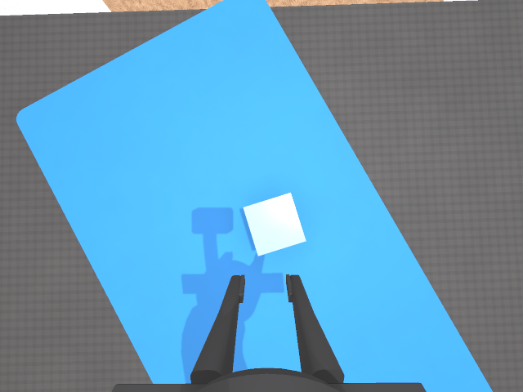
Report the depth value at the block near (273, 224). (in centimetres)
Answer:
22.3
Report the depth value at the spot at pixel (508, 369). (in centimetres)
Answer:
25.9
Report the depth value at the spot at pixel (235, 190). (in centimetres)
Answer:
26.6
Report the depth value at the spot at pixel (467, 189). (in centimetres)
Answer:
26.7
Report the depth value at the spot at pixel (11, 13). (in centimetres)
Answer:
96.6
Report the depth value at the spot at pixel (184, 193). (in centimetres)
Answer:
26.6
